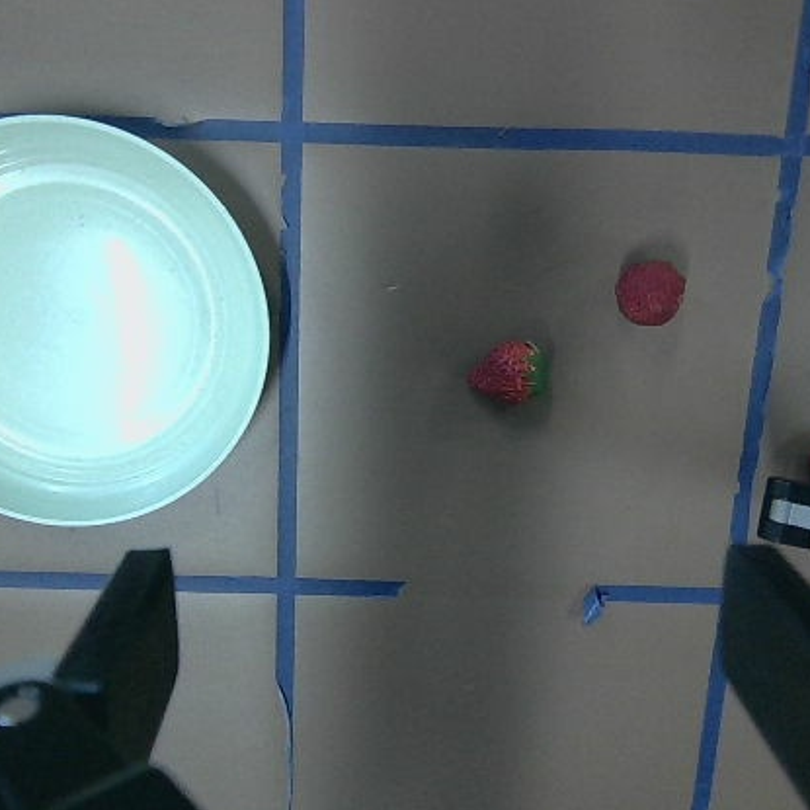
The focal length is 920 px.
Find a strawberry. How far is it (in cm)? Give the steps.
Position in the image: (510, 375)
Edges: (491, 396), (538, 350)
Size in the image = √((538 − 491)² + (396 − 350)²) = 66 px
True size ≈ 3.1 cm
Distance = focal length × true size / size in the image = 920 × 3.1 / 66 = 43.2 cm
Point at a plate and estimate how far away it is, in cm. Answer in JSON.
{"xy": [59, 317], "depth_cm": 44.3}
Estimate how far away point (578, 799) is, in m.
0.521
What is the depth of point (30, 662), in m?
0.496
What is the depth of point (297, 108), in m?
0.423
